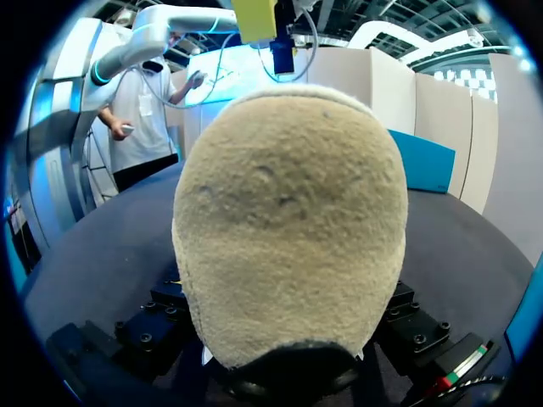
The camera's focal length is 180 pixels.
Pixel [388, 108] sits 136.9 cm from the camera.
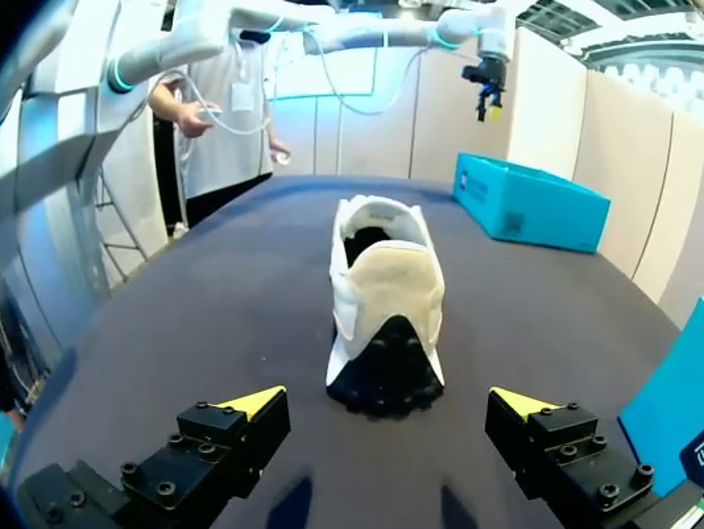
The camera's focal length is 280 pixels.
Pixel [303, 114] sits 183.5 cm from the camera.
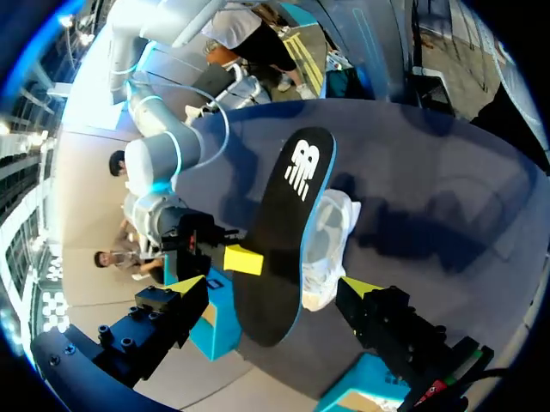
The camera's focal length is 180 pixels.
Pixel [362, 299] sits 7.1 cm from the camera.
